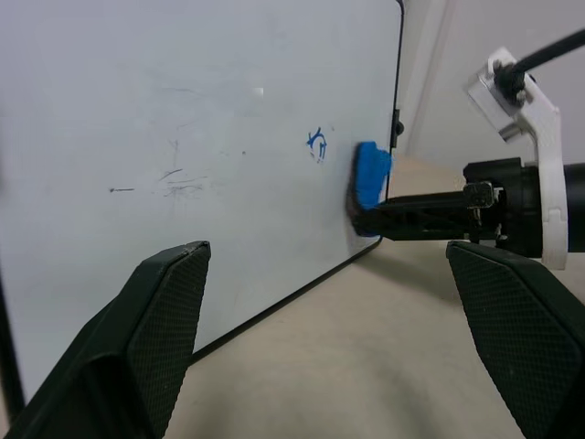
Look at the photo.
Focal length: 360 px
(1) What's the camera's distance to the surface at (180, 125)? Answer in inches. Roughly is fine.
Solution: About 5 inches from the camera.
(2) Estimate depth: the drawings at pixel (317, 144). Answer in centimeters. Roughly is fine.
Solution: Approximately 21 centimeters.
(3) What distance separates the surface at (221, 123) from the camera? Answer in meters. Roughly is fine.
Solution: That's 0.15 meters.
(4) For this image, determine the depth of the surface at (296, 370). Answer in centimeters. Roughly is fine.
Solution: Close to 17 centimeters.
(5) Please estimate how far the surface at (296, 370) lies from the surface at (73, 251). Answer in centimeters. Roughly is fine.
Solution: About 11 centimeters.
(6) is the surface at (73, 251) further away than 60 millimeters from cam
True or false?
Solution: true
